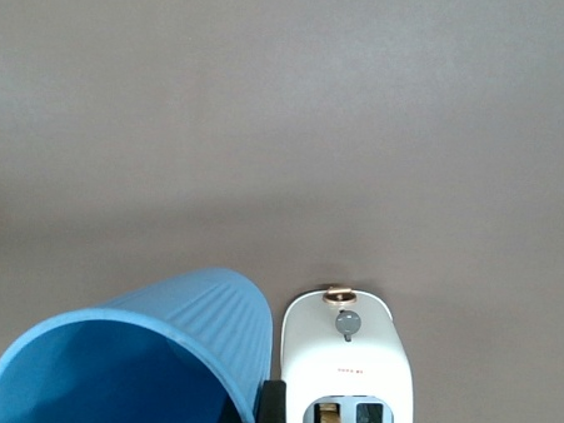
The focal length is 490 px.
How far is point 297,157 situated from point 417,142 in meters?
0.140

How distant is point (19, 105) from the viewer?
22.82 inches

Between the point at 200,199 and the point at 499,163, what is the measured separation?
35.5cm

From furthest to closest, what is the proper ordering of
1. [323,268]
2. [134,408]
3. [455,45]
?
[323,268], [455,45], [134,408]

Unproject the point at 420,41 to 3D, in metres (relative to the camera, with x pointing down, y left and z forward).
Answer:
(-0.188, -0.154, 0.539)

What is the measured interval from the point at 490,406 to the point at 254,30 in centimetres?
55.5

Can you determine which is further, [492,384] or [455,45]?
[492,384]

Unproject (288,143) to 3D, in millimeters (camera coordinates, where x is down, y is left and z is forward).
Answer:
(-79, -7, 569)

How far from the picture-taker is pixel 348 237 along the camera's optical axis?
1.926 feet

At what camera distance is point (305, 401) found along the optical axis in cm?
44.1

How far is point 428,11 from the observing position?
53.3 cm

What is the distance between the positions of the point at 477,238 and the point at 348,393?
0.263 metres

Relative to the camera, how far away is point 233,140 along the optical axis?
1.880 ft

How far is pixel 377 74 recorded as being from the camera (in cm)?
54.9

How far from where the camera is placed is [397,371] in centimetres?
44.0

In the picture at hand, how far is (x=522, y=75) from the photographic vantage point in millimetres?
539

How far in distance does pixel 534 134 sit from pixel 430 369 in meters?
0.315

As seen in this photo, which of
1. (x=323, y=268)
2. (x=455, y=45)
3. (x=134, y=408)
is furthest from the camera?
(x=323, y=268)

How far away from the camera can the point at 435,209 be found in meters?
0.574

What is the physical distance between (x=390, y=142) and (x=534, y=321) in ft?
0.953

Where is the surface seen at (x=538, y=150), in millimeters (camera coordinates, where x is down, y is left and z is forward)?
(-70, -296, 553)

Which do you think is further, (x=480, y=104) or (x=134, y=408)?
(x=480, y=104)

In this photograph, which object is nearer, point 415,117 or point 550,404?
point 415,117
